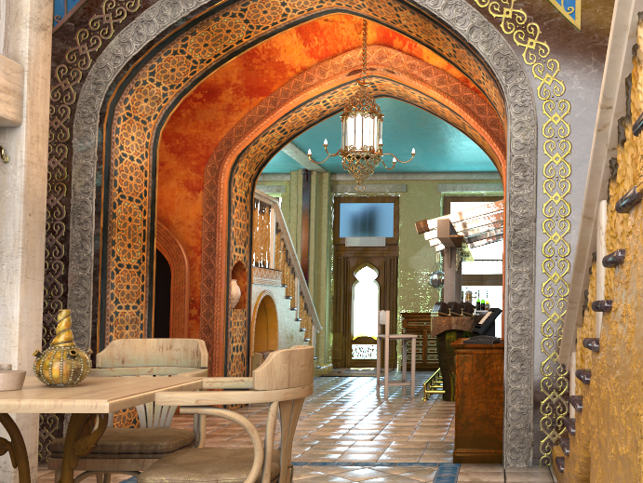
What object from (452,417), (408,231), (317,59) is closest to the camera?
(452,417)

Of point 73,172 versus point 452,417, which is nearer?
point 73,172

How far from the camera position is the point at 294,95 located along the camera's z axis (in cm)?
1056

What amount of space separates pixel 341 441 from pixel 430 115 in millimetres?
6348

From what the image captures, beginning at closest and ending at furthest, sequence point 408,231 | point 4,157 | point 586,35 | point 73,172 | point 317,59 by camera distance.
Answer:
point 4,157
point 586,35
point 73,172
point 317,59
point 408,231

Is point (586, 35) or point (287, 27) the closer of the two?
point (586, 35)

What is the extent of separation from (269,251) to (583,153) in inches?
276

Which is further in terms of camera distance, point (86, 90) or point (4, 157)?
point (86, 90)

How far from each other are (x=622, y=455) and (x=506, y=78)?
4.52m

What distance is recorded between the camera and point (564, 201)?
661 cm

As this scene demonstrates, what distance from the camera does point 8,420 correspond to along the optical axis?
367cm

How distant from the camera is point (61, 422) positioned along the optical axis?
7.42 metres

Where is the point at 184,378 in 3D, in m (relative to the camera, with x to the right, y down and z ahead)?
(-0.64, 0.68, 4.06)

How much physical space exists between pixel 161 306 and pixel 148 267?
3262 millimetres

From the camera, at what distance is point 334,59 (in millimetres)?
10346

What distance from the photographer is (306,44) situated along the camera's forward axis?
410 inches

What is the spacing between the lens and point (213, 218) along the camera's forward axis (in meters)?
10.7

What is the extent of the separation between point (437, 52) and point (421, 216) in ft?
32.9

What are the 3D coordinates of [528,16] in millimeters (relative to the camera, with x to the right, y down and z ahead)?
(1768, -1971, 6829)

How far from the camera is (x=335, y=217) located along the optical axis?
18441 mm

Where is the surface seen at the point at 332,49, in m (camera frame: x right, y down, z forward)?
(0.14, -2.43, 10.37)

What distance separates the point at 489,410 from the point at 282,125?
5.63 metres

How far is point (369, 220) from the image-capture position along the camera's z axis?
18318mm
